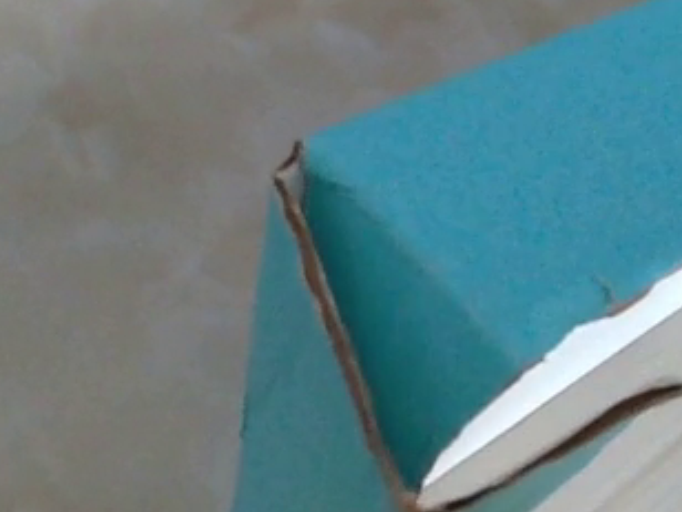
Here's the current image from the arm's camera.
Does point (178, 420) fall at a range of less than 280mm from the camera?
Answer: yes
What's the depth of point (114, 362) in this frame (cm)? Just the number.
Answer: 18.7
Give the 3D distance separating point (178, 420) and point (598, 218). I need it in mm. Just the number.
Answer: 136
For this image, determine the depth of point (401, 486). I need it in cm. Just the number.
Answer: 6.7
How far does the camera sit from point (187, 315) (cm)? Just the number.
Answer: 19.7
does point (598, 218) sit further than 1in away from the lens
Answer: yes
